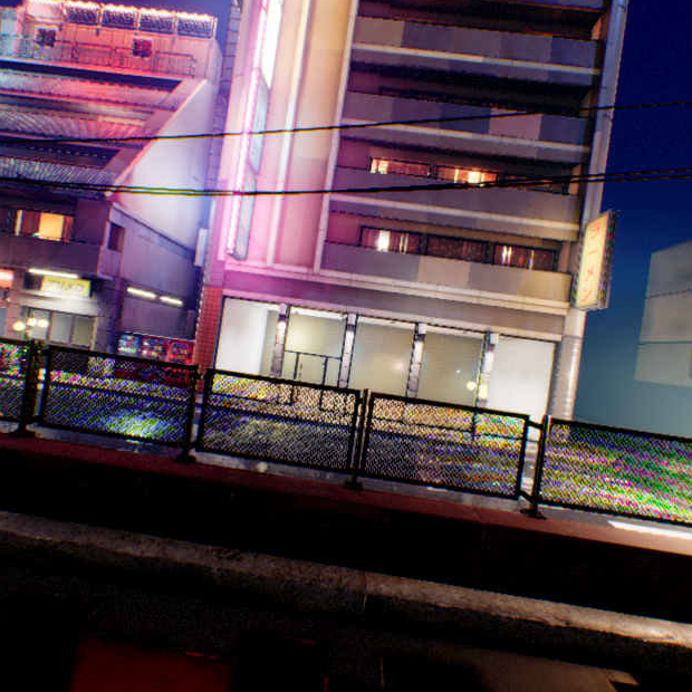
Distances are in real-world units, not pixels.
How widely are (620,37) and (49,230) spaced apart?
1023 inches

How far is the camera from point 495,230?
47.2ft

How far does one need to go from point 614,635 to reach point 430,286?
1203cm

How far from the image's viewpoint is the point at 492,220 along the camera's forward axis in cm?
1438

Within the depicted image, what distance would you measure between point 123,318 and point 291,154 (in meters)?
10.4

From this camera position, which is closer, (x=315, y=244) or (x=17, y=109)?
(x=315, y=244)

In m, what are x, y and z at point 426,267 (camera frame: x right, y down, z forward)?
(3.29, -3.21, 14.48)

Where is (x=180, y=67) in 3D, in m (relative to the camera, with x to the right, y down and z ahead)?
(-10.02, -16.85, 21.51)

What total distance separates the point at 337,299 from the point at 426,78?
35.1 feet

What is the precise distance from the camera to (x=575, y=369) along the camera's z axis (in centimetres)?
1456

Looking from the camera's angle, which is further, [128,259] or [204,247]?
[204,247]

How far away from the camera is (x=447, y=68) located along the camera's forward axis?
14.5 m

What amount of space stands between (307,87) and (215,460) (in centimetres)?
1506

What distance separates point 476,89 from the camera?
1578 cm

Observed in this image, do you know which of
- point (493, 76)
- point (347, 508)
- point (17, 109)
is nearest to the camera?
point (347, 508)

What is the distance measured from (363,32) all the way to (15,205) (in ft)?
55.2

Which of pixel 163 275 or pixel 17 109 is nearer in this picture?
pixel 163 275

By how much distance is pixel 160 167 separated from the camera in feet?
56.3

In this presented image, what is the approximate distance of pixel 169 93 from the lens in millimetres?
19668

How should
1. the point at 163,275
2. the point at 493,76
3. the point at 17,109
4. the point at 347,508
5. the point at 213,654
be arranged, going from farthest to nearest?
the point at 17,109 > the point at 163,275 > the point at 493,76 > the point at 347,508 > the point at 213,654

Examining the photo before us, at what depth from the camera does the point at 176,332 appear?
2093 cm

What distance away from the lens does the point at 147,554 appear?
400 centimetres

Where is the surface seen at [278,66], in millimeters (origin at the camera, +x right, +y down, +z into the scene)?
(-2838, -11758, 14936)
